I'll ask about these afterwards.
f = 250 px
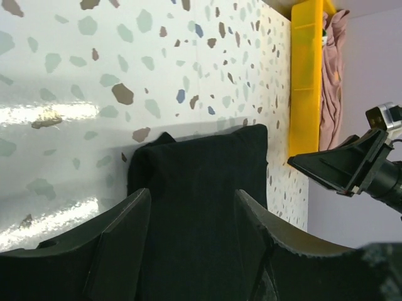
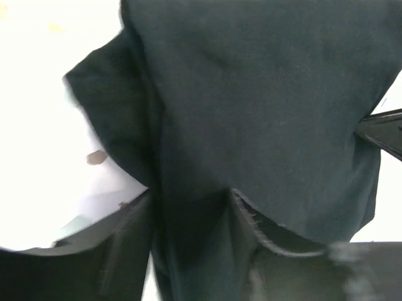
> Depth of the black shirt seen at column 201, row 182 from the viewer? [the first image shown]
Approximately 25.0 cm.
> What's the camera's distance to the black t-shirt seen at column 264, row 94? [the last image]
Approximately 16.0 cm.
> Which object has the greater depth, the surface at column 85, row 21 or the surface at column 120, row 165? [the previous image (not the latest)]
The surface at column 120, row 165.
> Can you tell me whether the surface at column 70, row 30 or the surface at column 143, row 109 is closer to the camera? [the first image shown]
The surface at column 70, row 30.
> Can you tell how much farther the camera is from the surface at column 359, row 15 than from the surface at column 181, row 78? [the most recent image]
Approximately 6.5 cm.
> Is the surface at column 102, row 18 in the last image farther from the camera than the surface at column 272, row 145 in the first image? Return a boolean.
False
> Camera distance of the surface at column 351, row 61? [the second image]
Approximately 20.0 cm.
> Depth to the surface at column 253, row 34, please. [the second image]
Approximately 14.5 cm.
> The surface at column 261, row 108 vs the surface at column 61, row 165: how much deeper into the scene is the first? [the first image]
Approximately 25.2 cm.
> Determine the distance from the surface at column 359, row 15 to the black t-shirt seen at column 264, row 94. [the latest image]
Approximately 11.8 cm.
